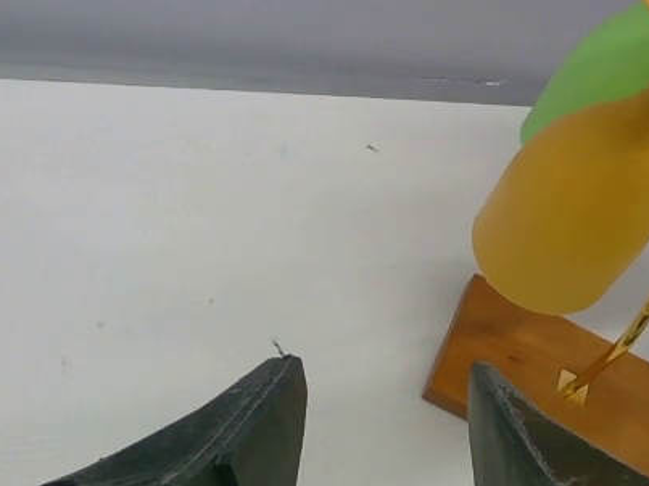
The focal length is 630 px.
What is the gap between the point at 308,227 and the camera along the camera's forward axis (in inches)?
20.85

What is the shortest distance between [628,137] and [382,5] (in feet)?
1.359

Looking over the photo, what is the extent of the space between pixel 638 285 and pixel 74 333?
1.580ft

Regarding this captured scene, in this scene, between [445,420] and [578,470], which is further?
[445,420]

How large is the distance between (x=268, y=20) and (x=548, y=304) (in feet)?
1.365

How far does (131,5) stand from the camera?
0.577m

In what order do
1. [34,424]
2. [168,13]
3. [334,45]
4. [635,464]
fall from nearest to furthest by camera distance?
[34,424]
[635,464]
[168,13]
[334,45]

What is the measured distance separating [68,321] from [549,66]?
0.568m

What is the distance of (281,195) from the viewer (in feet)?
1.789

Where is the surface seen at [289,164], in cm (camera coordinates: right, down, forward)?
(-2.9, -6.7, 56.8)

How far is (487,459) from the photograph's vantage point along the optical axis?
0.101m

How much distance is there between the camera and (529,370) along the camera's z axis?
0.463m

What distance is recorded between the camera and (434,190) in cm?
58.8

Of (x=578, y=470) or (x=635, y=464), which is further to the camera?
(x=635, y=464)

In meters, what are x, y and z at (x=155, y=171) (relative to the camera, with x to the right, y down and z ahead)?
(-0.134, -0.056, 0.534)

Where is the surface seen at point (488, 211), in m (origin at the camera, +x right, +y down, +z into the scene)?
(0.084, -0.016, 0.316)

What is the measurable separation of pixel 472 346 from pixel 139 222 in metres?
0.270

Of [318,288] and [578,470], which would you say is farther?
[318,288]

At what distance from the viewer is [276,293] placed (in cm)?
48.4

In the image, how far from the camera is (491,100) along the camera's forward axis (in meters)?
0.701

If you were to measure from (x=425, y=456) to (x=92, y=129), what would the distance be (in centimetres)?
37.2

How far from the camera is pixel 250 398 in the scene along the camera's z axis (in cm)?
11.3

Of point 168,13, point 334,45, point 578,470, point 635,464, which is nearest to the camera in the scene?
point 578,470
